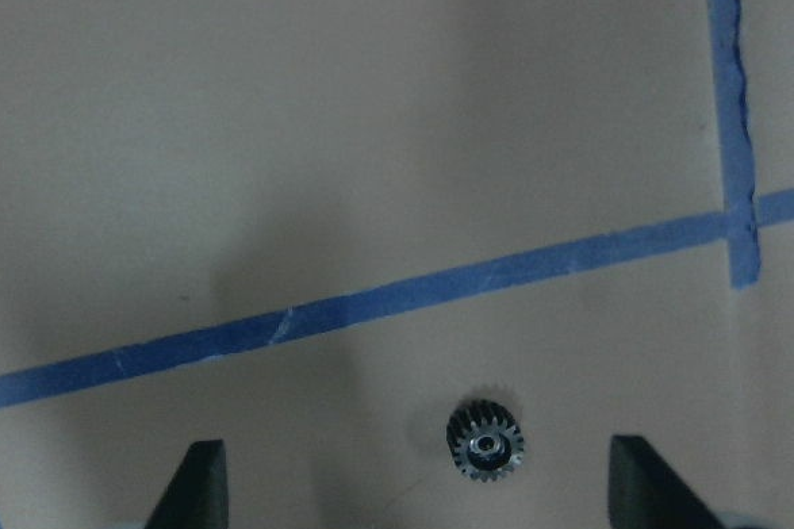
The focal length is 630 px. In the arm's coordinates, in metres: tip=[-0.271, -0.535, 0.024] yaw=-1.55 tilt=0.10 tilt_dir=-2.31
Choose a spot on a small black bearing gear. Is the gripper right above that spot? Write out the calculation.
Small black bearing gear: at (486, 440)
Where the gripper would land: (398, 397)
Offset right in the image ≈ 0.026 m
Offset up in the image ≈ -0.014 m
Image right, in the arm's axes = (cos(yaw), sin(yaw)) = (cos(-1.55), sin(-1.55)) = (0.021, -1.000)
Image up, in the arm's axes = (-sin(yaw), cos(yaw)) = (1.000, 0.021)
Move = offset right · image right + offset up · image up = 0.026 · (0.021, -1.000) + (-0.014) · (1.000, 0.021) = (-0.013, -0.026) m
Goal = tip + move = (-0.271, -0.535) + (-0.013, -0.026) = (-0.284, -0.561) m
Distance to move = √((-0.013)² + (-0.026)²) = 0.029 m
Lined up (within 0.02 m)? 0.029 ≥ 0.02, so no
